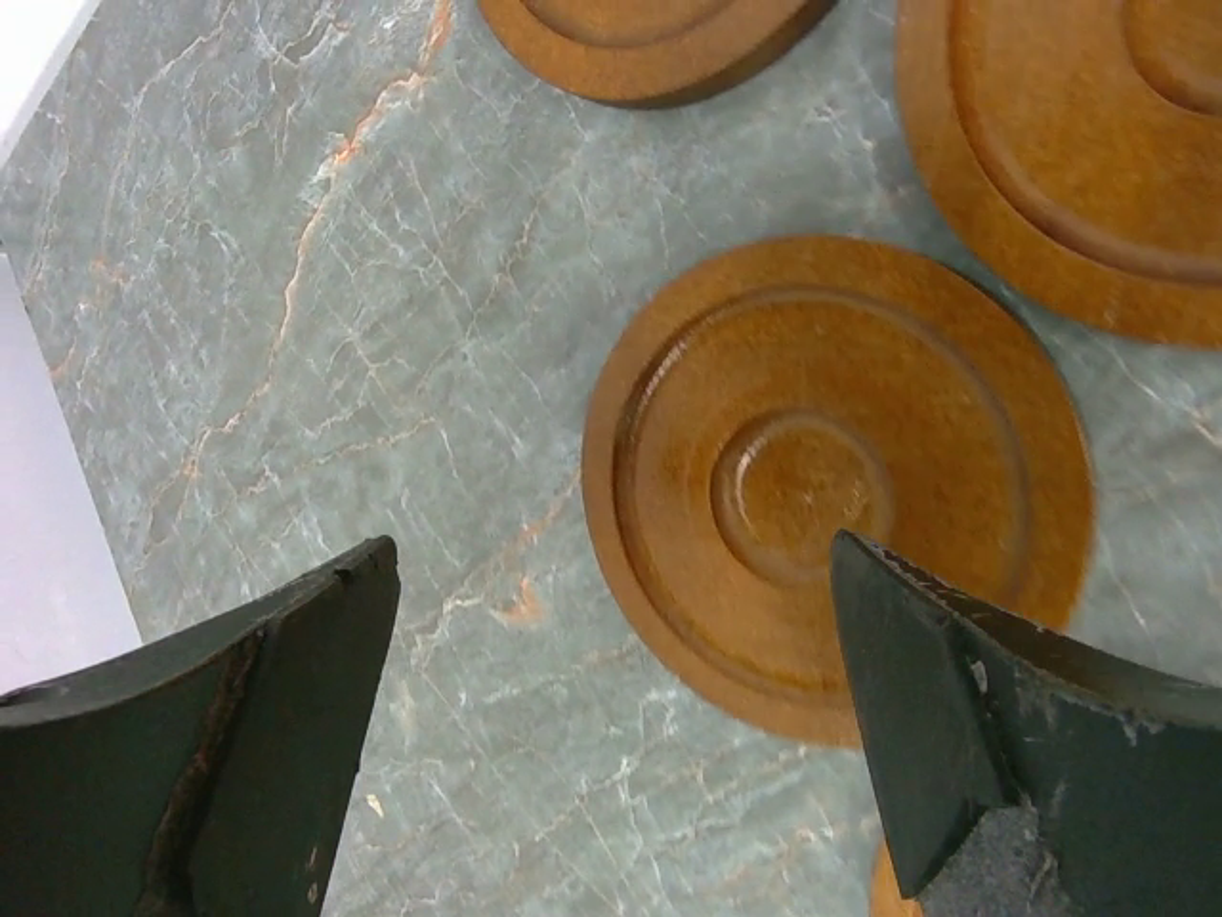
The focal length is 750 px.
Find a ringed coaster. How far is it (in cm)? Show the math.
Position in the image: (812, 386)
Opposite edges: (615, 597), (1042, 351)
Size in the image = √((1042 − 615)² + (597 − 351)²) = 493 px
Actual size ≈ 10.8 cm
Distance = focal length × actual size / size in the image = 750 × 10.8 / 493 = 16.4 cm
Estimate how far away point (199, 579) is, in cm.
32.6
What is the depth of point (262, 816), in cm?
9.4
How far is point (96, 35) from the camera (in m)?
0.29
